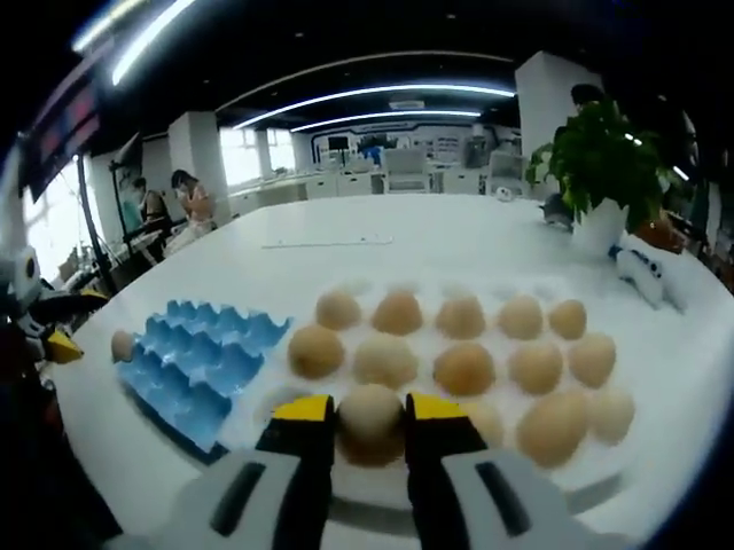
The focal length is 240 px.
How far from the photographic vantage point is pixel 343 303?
19.9cm

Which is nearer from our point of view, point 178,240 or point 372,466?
point 372,466

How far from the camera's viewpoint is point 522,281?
0.285m

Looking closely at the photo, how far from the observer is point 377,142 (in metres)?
4.821

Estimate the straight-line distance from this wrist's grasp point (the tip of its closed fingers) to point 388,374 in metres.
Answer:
0.015

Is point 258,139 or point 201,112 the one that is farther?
point 258,139

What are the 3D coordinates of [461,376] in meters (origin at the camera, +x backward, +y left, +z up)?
(-0.130, -0.055, -0.056)

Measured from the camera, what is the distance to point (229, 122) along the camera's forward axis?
153.23 inches

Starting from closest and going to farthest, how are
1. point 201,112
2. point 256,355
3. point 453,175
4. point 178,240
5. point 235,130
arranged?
point 256,355, point 178,240, point 453,175, point 201,112, point 235,130

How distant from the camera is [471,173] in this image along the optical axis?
2210mm

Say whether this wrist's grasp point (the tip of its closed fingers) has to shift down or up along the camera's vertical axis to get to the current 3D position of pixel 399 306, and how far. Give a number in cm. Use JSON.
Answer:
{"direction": "up", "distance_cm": 3.7}

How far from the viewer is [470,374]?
5.08 inches

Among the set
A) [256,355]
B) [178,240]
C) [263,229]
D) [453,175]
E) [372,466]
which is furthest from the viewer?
[453,175]

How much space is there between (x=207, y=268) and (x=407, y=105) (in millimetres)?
6468

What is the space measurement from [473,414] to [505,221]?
1.857ft

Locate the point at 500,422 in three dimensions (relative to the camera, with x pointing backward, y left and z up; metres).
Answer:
(-0.105, -0.073, -0.078)

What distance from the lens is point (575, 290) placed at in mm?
249

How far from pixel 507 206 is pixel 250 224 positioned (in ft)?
2.990

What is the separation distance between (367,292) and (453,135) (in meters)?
7.208

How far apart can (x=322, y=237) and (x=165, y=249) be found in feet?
6.686

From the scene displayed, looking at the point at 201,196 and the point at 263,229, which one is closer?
the point at 263,229

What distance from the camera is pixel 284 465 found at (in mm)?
49

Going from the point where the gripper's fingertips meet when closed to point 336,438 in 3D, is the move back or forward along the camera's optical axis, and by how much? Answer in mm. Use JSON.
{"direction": "back", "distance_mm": 33}

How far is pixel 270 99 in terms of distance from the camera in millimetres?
3463

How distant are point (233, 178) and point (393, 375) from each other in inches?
227.88

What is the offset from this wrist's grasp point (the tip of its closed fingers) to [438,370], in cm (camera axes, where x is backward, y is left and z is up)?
(-1.2, -3.2, 0.0)

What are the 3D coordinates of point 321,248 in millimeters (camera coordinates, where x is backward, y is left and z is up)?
(-464, 95, 69)
